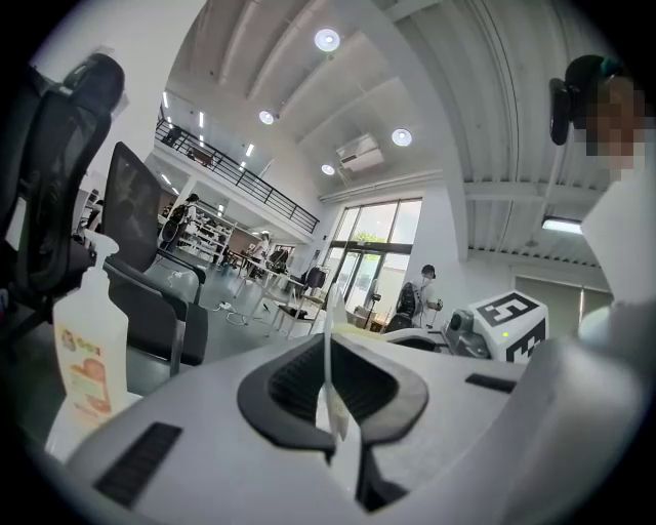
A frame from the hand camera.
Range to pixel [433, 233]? The distance from the camera to pixel [433, 233] is 3344 mm.
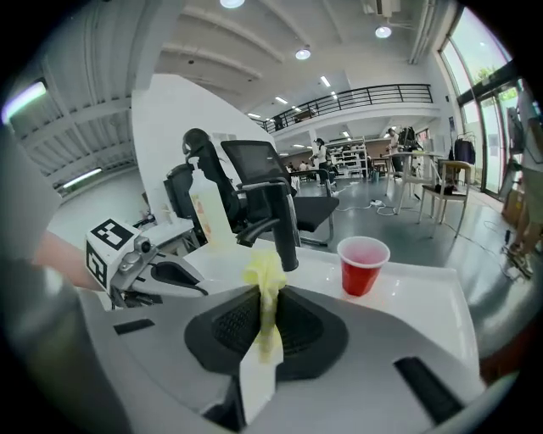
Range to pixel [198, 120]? The distance from the camera to pixel [198, 120] is 1956 mm.
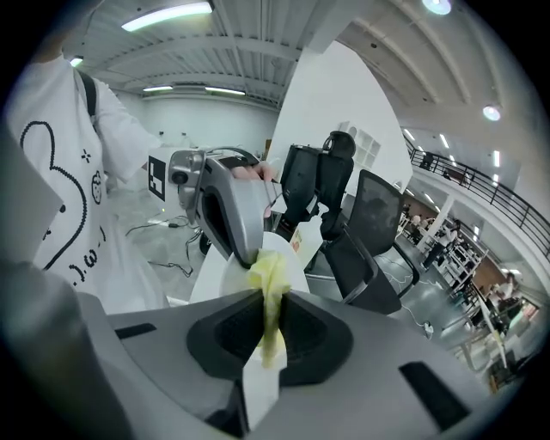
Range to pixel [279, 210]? The distance from the camera to pixel [279, 210] is 1028 mm.
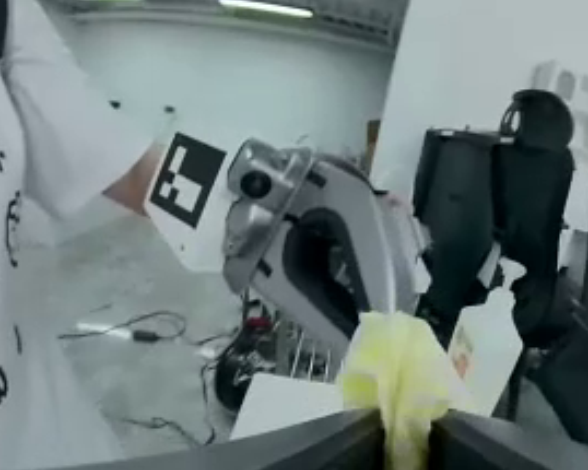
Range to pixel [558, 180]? The distance from the camera to pixel [558, 180] is 646 mm.
